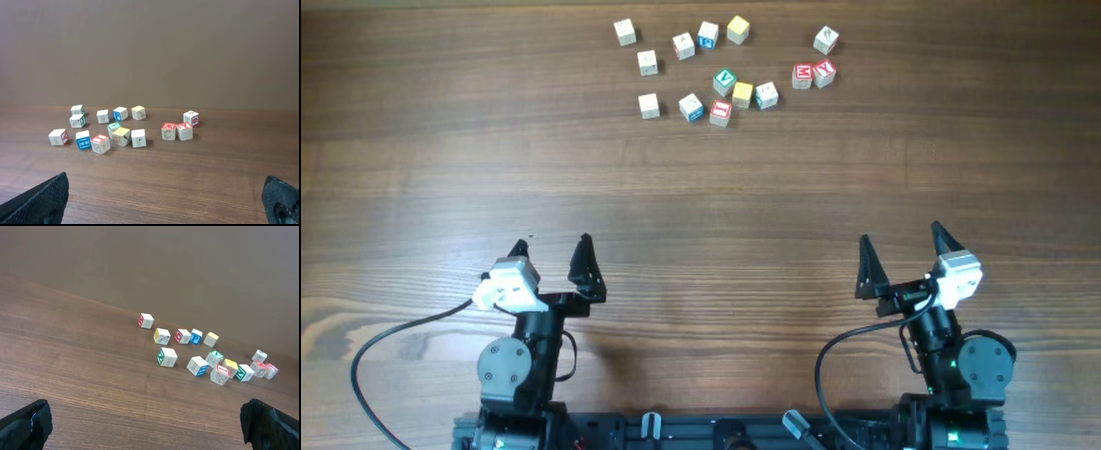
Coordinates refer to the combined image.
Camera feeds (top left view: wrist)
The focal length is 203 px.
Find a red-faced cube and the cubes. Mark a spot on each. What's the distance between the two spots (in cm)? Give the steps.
Red-faced cube: pixel (101, 144), depth ≈ 43.8 cm
Cubes: pixel (139, 137), depth ≈ 45.0 cm
Gap across the image ≈ 8.2 cm
Depth gap = 45.0 - 43.8 = 1.2 cm
Total distance = √(gap across the image² + depth gap²) = √(8.2² + 1.2²) = 8.3 cm
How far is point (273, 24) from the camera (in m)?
0.50
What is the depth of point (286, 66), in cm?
53.3
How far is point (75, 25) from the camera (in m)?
0.60
